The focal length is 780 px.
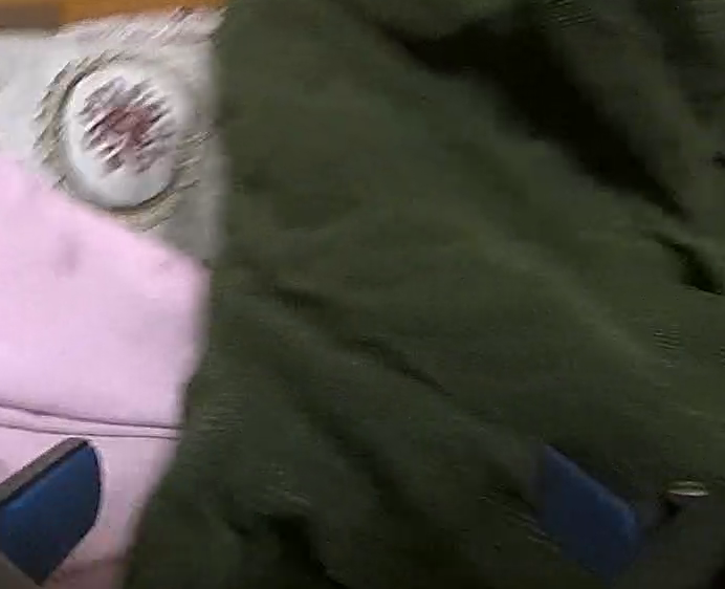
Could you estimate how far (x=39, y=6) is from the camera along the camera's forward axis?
31.9 centimetres

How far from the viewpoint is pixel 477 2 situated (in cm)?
32.1

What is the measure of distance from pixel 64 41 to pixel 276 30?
8.7cm

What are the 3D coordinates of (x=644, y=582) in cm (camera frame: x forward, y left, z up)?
(7.7, -3.0, -3.1)

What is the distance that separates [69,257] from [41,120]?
61 mm

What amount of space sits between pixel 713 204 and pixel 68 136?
28.1cm

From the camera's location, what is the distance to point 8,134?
24.6cm

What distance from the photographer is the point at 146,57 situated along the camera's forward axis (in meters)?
0.29

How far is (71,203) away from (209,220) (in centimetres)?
5.3

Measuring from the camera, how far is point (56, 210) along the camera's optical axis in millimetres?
238

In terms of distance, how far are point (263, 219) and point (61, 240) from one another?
6.3 cm

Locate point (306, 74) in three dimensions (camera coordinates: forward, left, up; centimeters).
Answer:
(29.2, 2.1, 8.4)

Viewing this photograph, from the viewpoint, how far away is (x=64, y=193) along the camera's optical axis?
248mm

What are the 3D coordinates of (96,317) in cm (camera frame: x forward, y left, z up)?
(22.1, 7.7, -0.7)

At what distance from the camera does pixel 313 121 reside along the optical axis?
0.27 meters

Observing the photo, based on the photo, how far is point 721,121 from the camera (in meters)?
0.36

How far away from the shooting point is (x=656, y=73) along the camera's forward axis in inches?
12.50

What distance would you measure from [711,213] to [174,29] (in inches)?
10.06
